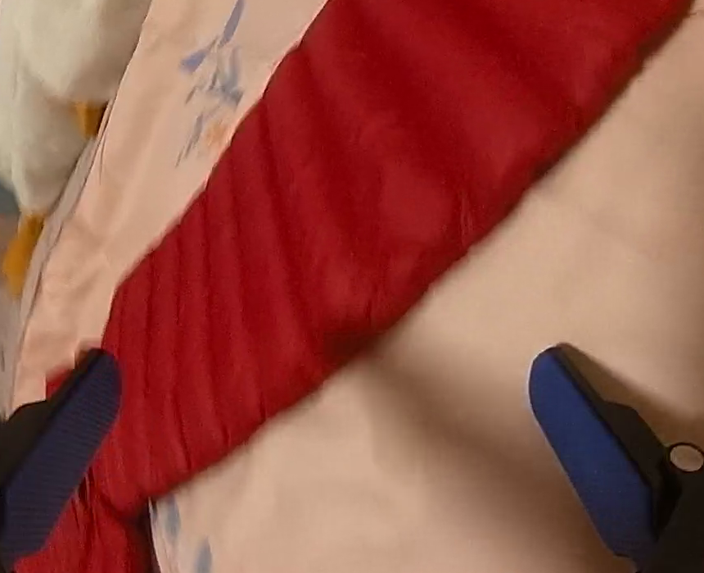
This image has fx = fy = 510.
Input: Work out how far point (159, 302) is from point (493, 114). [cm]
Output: 20.2 centimeters
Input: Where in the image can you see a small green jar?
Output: There isn't a small green jar in this view.
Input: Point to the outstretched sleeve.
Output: (403, 147)
